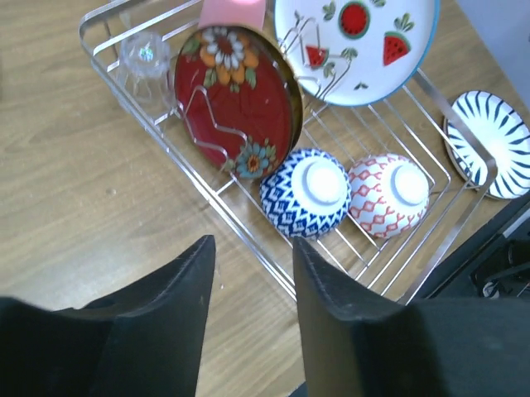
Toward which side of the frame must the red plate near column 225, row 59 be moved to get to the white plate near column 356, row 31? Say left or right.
Right.
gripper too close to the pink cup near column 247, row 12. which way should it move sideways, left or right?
Right.
